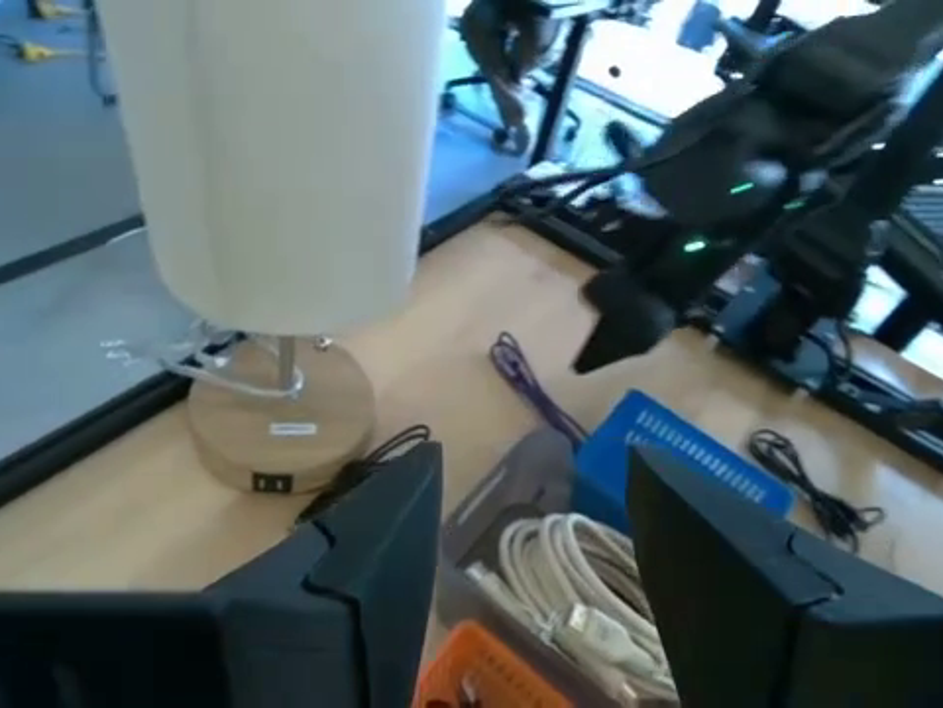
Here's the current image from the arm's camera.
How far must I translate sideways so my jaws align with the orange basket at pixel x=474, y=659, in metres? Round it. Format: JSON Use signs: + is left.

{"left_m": 0.01}

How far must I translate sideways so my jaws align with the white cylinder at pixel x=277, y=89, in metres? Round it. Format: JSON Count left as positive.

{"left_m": 0.09}

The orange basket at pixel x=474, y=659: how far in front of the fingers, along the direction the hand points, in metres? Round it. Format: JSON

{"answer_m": 0.19}

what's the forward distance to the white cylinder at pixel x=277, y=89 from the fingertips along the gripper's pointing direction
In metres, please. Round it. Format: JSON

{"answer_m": 0.18}

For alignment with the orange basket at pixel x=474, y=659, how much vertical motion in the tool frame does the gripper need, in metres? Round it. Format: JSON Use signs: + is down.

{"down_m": 0.23}

